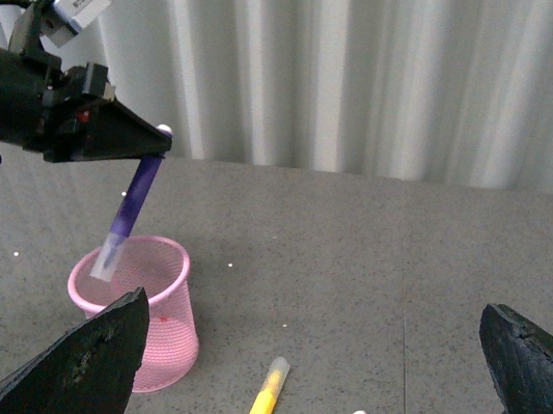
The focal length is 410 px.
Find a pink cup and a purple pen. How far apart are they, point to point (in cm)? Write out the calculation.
Pink cup: pixel (154, 263), depth: about 35.2 cm
Purple pen: pixel (106, 265), depth: about 32.7 cm
Gap in the image plane: about 3.0 cm
Depth gap = 35.2 - 32.7 = 2.5 cm
Straight-line distance = sqrt(gap in the image plane^2 + depth gap^2) = sqrt(3.0^2 + 2.5^2) = 3.9 cm
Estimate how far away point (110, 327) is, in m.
0.082
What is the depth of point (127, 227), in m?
0.324
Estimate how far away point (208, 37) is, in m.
0.631
